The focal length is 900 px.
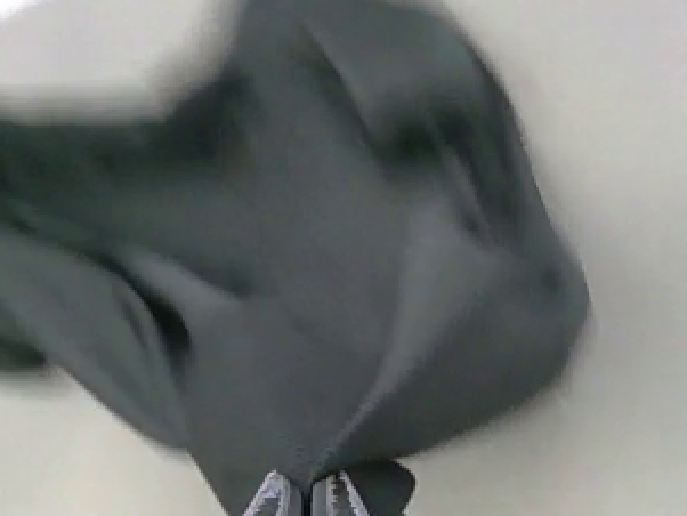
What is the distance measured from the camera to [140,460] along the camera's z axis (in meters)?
0.56

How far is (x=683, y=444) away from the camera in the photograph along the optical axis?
0.42 meters

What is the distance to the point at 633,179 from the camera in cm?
47.4

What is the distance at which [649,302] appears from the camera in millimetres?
447

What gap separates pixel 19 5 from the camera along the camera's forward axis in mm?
774

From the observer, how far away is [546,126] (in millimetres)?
508

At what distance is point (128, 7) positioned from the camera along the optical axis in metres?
0.71
